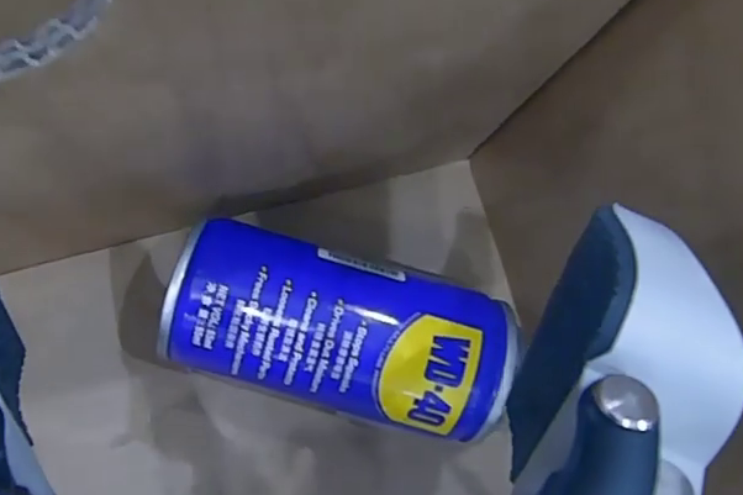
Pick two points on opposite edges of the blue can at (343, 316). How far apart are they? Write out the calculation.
Real span: about 4.0 cm
Edges: (319, 406), (358, 261)
Span in the image = sqrt((358 - 319)^2 + (406 - 261)^2) = 150 px
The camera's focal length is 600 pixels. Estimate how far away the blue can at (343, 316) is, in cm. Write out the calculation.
Distance from the camera = focal length * real span / span in the image = 600 * 4.0 / 150 = 16.0 cm
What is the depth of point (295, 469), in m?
0.19
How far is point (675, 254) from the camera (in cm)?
9.1
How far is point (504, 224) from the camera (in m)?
0.20
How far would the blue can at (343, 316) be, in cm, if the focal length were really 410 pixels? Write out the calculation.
Distance from the camera = focal length * real span / span in the image = 410 * 4.0 / 150 = 10.9 cm
